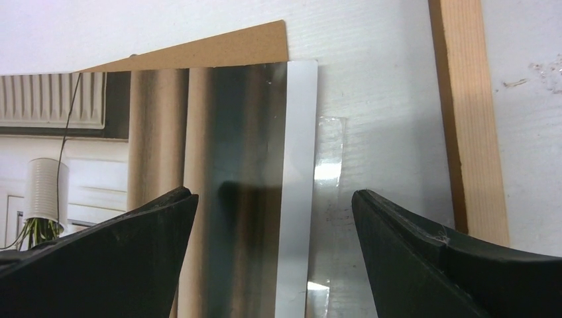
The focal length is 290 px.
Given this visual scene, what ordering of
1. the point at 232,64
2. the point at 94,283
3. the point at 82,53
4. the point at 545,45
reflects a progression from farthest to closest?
the point at 82,53 → the point at 232,64 → the point at 545,45 → the point at 94,283

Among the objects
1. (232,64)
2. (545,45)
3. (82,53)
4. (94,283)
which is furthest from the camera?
(82,53)

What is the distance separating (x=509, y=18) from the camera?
5.14 inches

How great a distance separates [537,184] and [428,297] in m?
0.09

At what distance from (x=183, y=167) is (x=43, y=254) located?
4.59 inches

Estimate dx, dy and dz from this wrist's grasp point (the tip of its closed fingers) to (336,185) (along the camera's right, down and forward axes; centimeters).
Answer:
(3.3, -0.4, 0.3)

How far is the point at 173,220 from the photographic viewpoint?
0.12 meters

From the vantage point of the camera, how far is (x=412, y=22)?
142mm

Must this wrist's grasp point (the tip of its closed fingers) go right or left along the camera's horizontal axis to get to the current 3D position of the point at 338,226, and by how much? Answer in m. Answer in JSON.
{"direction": "right", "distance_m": 0.034}

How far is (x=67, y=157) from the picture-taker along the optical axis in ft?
0.67

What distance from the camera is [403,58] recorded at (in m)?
0.14

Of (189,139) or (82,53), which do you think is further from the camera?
(82,53)

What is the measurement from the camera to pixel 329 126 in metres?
0.15

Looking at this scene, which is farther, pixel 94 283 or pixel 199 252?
pixel 199 252

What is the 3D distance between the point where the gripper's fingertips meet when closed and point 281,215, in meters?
0.02

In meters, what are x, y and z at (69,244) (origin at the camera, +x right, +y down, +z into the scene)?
(-0.054, 0.022, 0.074)

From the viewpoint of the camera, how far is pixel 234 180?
0.17m

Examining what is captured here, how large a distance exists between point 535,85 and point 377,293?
11.6cm

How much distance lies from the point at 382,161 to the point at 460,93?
4.5 centimetres

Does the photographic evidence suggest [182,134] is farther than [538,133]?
Yes

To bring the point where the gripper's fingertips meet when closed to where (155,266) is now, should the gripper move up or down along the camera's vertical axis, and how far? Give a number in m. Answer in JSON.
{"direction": "down", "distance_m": 0.020}

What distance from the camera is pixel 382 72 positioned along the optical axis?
0.480 ft

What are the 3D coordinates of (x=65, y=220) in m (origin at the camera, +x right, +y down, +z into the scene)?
(-0.154, 0.045, 0.205)

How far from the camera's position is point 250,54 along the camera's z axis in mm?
167

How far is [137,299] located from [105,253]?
0.03 metres

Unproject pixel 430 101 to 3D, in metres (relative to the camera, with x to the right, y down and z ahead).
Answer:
(0.074, -0.028, 0.140)

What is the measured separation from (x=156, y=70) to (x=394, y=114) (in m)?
0.15
